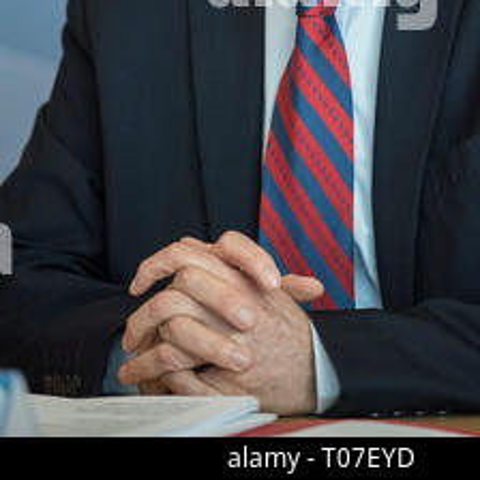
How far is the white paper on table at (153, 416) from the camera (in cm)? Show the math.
Edge pixels: (34, 416), (274, 416)
Real size ≈ 13.1 cm
Size in the image = 274 - 34 = 240 px
Focal length ≈ 4510 px
Depth = focal length × real size / size in the image = 4510 × 13.1 / 240 = 246.2 cm
